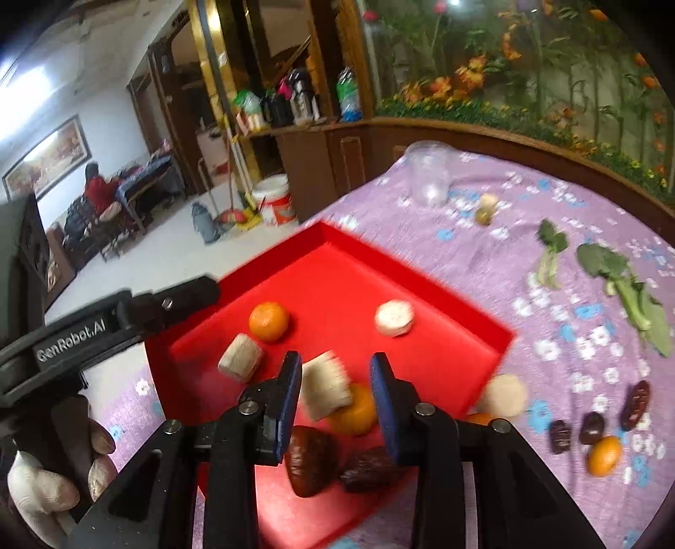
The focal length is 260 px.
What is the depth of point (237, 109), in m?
1.451
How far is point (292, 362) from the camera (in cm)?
10.8
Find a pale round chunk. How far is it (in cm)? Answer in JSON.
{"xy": [395, 317], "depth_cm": 19.9}
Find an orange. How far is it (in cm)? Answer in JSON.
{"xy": [268, 321], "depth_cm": 20.4}
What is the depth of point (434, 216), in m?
0.331
